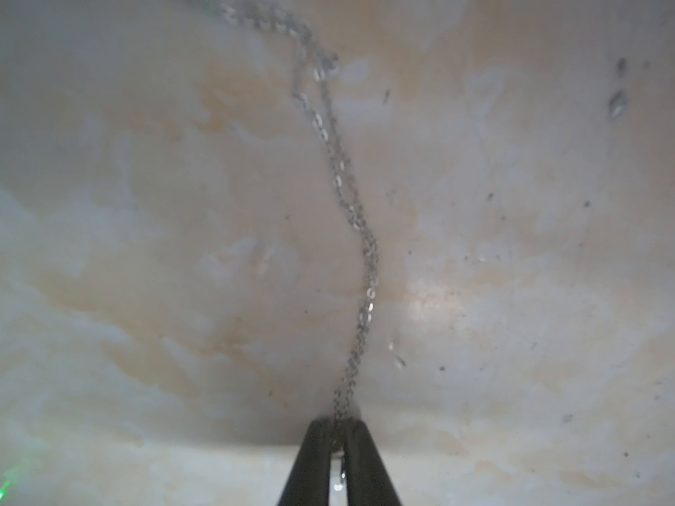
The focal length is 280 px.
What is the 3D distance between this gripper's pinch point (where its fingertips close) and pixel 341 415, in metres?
0.010

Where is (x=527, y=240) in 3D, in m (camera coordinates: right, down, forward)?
(0.047, -0.003, 0.072)

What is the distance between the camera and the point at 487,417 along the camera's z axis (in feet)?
0.300

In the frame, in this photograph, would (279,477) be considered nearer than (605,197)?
No

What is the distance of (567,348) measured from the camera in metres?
0.084

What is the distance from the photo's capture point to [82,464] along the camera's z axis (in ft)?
0.283

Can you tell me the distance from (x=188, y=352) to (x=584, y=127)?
4.22 inches

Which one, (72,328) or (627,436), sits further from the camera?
(627,436)

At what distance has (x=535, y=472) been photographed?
10.3 centimetres

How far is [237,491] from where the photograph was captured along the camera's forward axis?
96 mm

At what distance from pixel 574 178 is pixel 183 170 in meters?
0.087

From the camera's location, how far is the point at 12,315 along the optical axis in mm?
68

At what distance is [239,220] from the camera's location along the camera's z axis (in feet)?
0.212

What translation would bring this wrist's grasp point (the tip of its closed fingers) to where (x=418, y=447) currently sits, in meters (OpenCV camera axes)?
(0.030, 0.007, 0.001)

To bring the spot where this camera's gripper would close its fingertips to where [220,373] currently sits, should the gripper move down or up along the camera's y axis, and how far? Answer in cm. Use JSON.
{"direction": "up", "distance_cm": 2.2}

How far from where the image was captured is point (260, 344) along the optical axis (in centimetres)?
7.6

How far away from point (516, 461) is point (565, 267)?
71 millimetres

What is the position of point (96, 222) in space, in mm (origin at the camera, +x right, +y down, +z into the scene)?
(-54, -6, 62)

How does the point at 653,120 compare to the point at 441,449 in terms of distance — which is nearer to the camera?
the point at 653,120

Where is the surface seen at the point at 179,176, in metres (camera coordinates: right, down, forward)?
(-0.034, -0.015, 0.060)

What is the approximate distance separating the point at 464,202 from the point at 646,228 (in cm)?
4.8

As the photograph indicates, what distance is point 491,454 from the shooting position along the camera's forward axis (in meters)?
0.098

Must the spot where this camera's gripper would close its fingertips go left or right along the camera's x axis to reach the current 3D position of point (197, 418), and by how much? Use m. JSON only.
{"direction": "left", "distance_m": 0.040}

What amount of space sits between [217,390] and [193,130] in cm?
6.5
